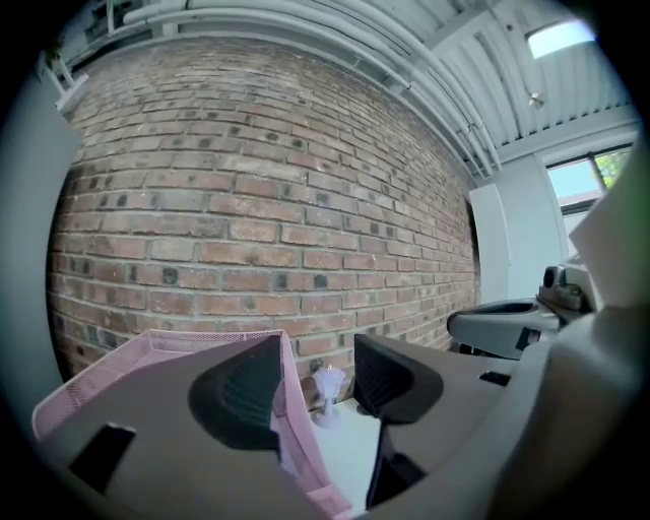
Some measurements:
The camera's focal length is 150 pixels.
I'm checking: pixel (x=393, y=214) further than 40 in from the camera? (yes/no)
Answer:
no
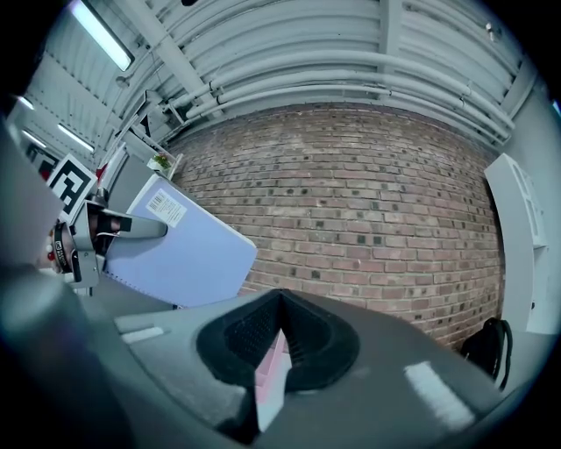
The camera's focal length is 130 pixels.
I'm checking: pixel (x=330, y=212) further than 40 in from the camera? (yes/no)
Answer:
no
